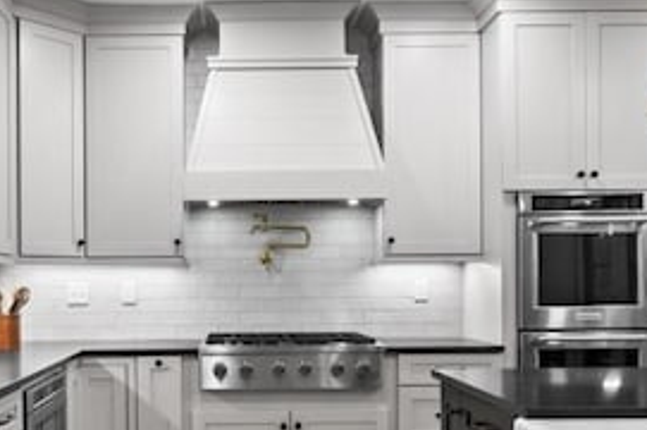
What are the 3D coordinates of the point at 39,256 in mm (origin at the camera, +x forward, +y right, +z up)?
(3802, -1477, -217)

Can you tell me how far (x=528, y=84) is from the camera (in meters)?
4.13

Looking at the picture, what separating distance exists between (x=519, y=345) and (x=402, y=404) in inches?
26.3

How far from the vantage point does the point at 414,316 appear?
14.9 feet

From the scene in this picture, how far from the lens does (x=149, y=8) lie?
13.7ft

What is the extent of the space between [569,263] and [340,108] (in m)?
1.45

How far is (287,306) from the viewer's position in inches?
175

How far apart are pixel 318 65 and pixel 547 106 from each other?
1.21 metres

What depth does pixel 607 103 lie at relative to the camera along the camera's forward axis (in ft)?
13.7

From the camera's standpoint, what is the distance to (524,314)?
398cm

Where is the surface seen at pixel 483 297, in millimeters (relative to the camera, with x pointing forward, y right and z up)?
(4272, 865, -465)

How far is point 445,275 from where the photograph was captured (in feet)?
15.0

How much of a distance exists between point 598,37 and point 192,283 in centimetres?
253

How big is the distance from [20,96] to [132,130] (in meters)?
0.61

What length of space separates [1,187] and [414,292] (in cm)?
239

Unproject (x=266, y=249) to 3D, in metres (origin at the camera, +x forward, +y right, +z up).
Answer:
(4.43, -0.35, -0.21)

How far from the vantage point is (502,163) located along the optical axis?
4095 millimetres

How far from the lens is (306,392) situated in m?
3.83
